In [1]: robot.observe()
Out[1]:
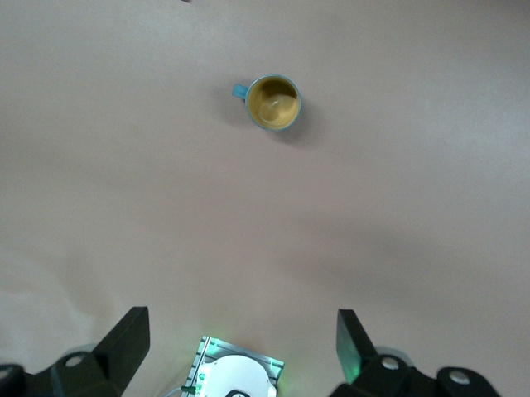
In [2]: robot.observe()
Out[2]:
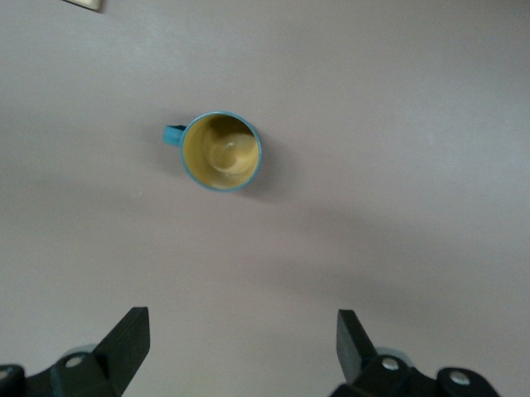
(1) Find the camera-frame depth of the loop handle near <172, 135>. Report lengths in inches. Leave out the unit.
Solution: 13.1
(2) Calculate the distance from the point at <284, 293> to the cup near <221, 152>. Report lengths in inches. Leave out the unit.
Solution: 8.7
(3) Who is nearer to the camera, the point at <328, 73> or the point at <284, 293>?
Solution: point at <328, 73>
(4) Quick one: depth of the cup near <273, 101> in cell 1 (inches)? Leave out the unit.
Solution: 22.2
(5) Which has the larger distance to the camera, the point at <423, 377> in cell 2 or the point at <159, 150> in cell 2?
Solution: point at <159, 150> in cell 2
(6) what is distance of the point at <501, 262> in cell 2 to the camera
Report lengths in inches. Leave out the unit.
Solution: 17.9
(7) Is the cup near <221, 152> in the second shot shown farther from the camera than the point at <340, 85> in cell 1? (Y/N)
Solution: N
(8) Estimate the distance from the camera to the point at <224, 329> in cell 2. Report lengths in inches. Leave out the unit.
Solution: 19.0
